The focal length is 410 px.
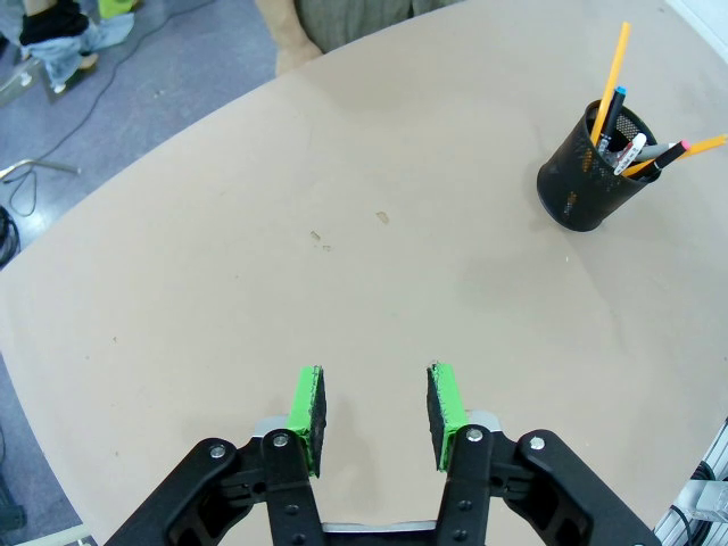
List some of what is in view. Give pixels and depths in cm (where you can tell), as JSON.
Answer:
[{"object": "cup", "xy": [593, 168], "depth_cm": 28.3}, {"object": "silver-grey pen", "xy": [654, 150], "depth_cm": 25.3}, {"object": "orange-yellow pencil", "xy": [612, 79]}]

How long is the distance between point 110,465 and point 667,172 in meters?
0.649

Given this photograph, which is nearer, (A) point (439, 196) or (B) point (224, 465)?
(B) point (224, 465)

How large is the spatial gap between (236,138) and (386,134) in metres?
0.142

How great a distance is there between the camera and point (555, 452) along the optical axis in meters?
0.090

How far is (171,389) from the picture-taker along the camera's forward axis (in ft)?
0.965

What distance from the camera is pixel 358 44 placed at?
0.403 m

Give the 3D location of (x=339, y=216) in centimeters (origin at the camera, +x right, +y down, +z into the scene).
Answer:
(-2.0, -5.2, 34.3)

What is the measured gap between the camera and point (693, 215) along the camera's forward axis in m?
0.373

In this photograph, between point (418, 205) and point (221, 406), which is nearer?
point (221, 406)

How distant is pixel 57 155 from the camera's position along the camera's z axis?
1.366m

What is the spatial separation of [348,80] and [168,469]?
1.295 ft

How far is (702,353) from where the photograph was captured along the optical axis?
1.069 ft

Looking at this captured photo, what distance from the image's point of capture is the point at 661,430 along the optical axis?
30.2 centimetres

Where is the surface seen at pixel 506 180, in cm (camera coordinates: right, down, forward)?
(13.5, -9.2, 36.4)

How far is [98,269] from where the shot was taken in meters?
0.317

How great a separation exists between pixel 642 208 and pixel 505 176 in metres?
0.167
